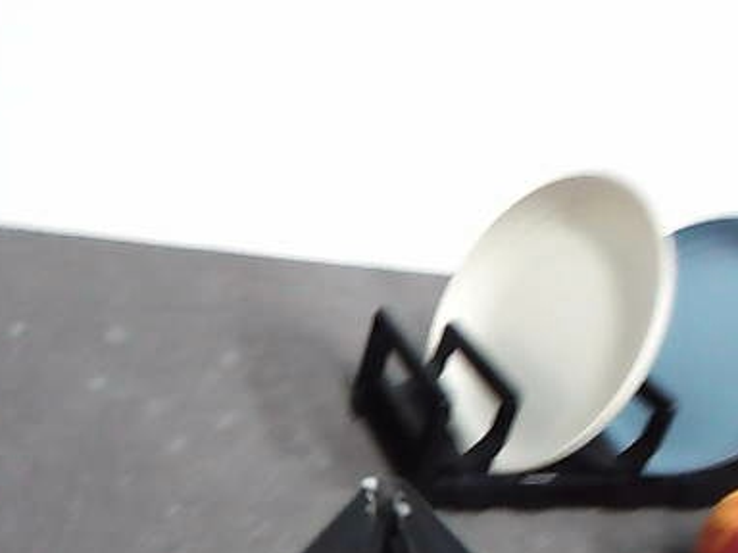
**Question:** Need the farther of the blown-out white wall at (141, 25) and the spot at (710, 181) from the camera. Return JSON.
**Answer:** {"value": "spot at (710, 181)"}

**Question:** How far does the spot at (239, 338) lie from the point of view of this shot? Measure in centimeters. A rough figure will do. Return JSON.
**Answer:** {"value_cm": 67}

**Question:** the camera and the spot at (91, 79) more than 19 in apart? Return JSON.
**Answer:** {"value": true}

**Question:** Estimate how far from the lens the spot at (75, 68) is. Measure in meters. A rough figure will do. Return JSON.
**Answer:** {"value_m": 0.72}

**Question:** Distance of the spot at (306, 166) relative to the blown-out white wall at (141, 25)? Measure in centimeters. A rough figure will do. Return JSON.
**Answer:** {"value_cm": 18}

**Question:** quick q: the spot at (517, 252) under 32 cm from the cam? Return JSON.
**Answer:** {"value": false}

